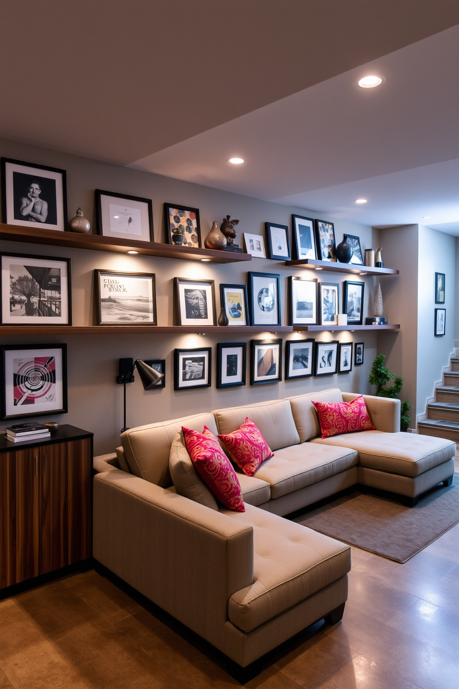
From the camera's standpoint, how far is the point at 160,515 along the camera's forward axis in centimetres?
241

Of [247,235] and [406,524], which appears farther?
[247,235]

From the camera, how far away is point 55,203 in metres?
3.11

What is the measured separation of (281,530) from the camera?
259cm

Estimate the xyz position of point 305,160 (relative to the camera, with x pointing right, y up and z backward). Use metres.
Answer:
(0.53, 1.30, -3.37)

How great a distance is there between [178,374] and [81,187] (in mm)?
1587

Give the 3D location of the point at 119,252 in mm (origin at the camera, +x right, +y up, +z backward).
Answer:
(-804, 672, -3492)

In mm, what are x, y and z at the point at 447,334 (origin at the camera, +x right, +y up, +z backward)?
(3203, 153, -7020)

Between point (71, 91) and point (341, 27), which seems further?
point (71, 91)

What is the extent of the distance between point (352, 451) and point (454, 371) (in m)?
3.67

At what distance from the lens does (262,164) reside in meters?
3.49

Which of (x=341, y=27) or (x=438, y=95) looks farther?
(x=438, y=95)

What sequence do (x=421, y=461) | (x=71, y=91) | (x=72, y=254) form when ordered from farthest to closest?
(x=421, y=461) > (x=72, y=254) > (x=71, y=91)

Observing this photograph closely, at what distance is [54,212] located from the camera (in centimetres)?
310

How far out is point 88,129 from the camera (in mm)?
2732

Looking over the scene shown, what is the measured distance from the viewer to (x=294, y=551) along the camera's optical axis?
2354 millimetres

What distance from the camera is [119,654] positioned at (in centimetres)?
221

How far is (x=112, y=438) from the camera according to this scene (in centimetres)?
352

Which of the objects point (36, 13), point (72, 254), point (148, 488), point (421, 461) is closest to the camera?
point (36, 13)

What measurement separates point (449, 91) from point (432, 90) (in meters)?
0.09

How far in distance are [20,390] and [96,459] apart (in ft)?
2.16

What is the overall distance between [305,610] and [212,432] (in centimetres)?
150

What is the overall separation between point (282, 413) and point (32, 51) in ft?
10.6
